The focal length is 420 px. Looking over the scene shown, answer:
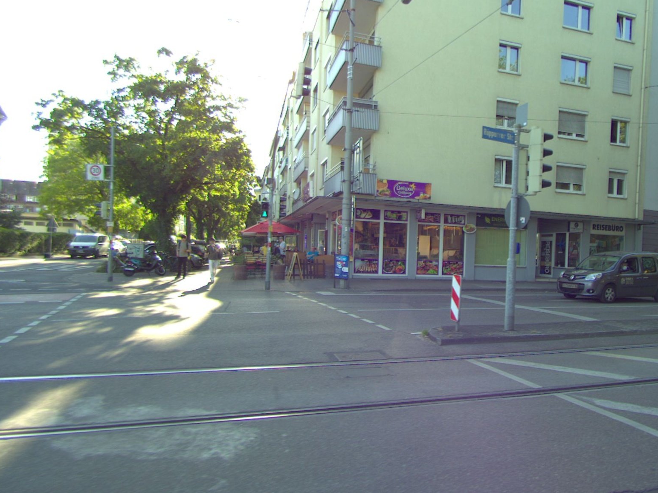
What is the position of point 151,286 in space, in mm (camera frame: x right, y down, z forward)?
(-5673, 1248, 14004)

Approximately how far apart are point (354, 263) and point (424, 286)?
12.1ft

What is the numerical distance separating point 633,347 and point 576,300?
751cm

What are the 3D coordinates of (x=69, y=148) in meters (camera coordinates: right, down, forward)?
(-29.70, -10.81, 51.12)

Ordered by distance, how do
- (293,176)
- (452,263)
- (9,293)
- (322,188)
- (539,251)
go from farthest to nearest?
1. (293,176)
2. (539,251)
3. (322,188)
4. (452,263)
5. (9,293)

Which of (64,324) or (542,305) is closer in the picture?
(64,324)

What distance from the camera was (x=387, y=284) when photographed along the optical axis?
16325 mm

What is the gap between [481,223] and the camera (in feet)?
66.4

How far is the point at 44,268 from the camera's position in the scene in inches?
826

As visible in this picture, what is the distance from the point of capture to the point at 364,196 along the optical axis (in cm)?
1724

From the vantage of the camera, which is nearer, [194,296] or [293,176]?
[194,296]

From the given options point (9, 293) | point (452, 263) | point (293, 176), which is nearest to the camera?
point (9, 293)

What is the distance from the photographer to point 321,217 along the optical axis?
24.6 metres

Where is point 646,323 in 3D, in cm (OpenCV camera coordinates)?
(653, 151, 812)

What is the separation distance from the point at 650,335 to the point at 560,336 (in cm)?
197

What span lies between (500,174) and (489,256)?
3965mm

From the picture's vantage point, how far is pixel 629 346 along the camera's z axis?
6.48 m

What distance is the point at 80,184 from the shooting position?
62003 millimetres

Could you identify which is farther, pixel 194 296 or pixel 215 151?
pixel 215 151

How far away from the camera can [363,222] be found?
888 inches

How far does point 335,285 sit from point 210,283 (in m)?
4.53

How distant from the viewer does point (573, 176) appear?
21261 mm

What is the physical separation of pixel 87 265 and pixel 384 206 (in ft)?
54.7
